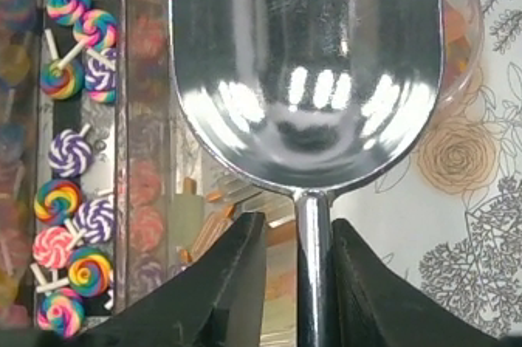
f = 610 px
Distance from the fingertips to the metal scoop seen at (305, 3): 5 centimeters.
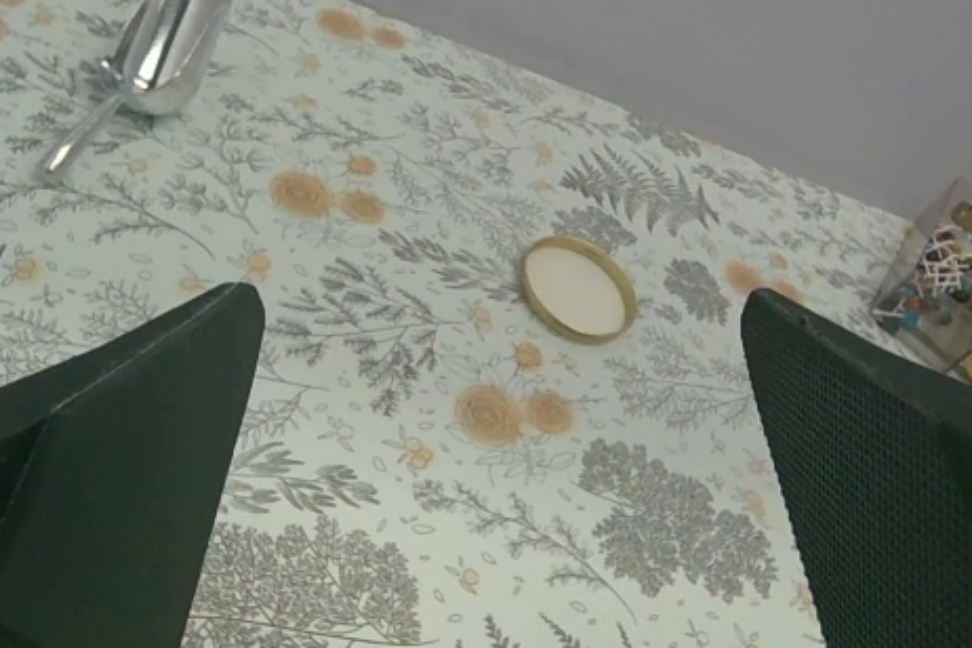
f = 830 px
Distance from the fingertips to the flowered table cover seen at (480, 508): 31 centimeters.
